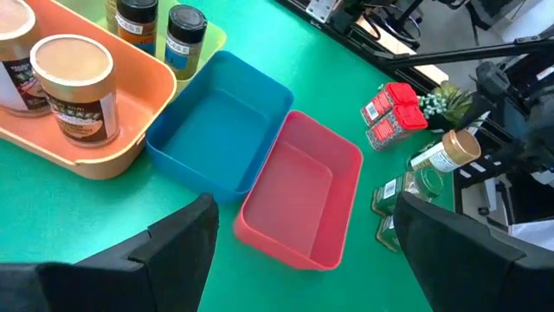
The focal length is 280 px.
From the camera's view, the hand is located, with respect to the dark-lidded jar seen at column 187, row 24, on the right.
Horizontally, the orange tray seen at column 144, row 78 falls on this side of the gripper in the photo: left
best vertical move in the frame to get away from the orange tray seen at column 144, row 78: down
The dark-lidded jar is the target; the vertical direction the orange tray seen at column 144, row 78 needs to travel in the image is up.
